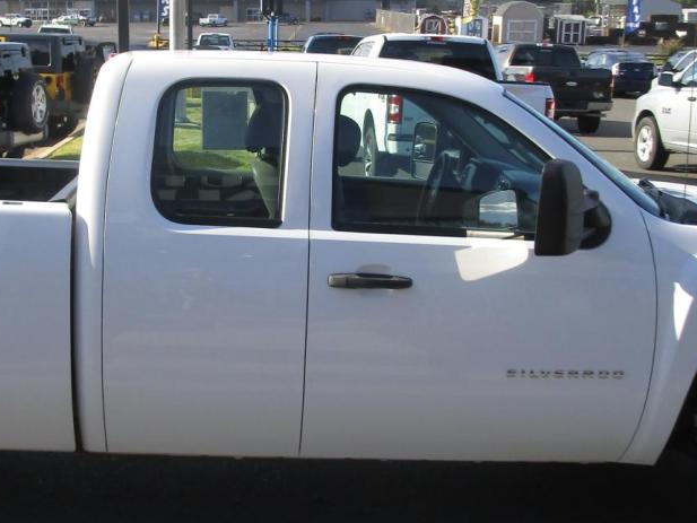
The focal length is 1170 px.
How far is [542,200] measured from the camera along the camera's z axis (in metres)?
4.04

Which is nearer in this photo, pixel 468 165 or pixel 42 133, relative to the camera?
pixel 468 165

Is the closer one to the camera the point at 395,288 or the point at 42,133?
the point at 395,288

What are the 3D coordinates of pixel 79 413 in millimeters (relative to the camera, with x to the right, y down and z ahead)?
(-971, 551, 4175)

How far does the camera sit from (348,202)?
14.0 feet

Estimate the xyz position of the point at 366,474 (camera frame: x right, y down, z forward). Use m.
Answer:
(0.08, 0.99, 5.49)

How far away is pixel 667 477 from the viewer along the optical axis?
18.7 feet

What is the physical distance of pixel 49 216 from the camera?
4.04m

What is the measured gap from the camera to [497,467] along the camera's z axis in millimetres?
5675

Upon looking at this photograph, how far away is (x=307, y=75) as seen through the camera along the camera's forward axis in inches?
170

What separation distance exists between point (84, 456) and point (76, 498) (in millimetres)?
540

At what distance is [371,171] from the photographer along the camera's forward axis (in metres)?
4.43

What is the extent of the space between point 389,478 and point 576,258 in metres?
1.67

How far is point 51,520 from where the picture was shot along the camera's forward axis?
4833 mm

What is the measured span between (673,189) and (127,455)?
9.37 feet

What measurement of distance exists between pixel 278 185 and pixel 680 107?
14.2 meters

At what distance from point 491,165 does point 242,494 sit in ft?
6.16

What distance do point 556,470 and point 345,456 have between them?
5.46ft

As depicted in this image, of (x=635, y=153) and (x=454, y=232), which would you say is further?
(x=635, y=153)

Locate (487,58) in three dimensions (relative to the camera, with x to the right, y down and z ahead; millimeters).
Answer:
(1650, -2446, 14316)

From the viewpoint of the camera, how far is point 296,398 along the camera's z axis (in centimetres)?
421
